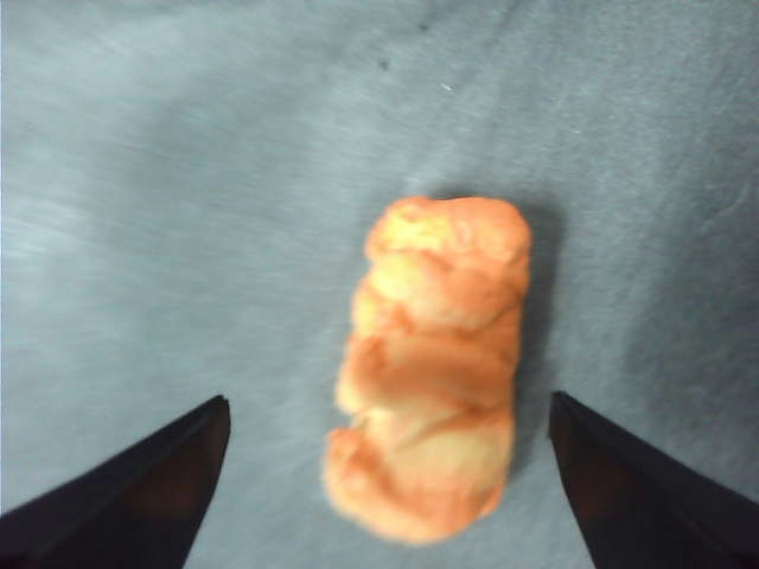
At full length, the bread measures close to 0.109 m.
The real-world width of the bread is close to 0.055 m.
